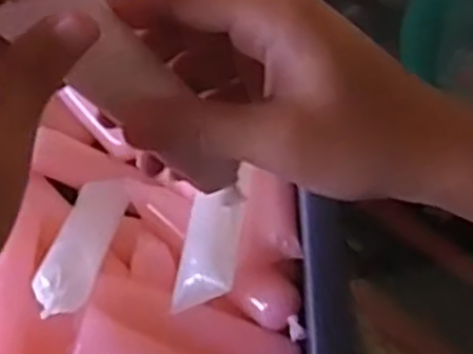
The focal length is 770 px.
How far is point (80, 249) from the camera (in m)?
0.389
